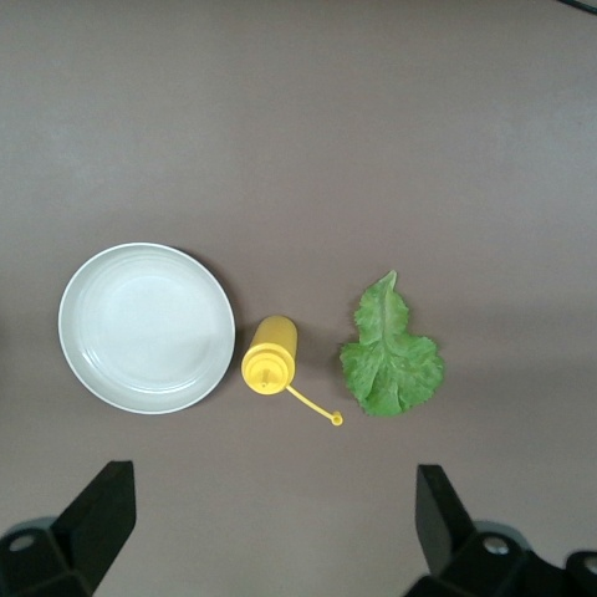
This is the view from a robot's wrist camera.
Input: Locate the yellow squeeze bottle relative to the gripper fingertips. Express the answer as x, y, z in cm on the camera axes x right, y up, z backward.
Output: (-2.7, 0.5, -25.5)
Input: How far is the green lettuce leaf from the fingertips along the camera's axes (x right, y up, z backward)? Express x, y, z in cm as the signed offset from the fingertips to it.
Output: (10.6, -1.9, -40.1)
